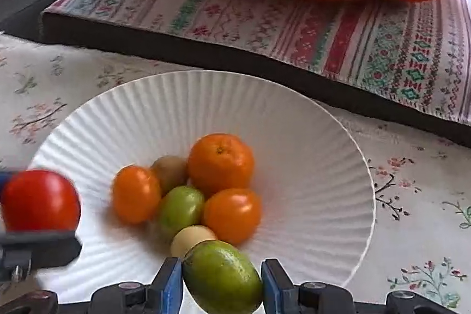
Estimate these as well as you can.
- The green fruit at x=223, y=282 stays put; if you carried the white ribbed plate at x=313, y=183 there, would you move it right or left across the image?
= left
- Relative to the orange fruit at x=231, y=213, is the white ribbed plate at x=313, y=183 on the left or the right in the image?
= right
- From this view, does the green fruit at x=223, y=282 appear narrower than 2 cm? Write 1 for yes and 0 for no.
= 0
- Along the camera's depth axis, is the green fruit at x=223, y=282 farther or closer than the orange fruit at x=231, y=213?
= closer
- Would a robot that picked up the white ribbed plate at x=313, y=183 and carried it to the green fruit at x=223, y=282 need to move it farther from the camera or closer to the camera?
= closer
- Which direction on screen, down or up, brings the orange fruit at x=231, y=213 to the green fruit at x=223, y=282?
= down
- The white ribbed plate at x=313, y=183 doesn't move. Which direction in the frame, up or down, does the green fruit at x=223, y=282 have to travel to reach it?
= up
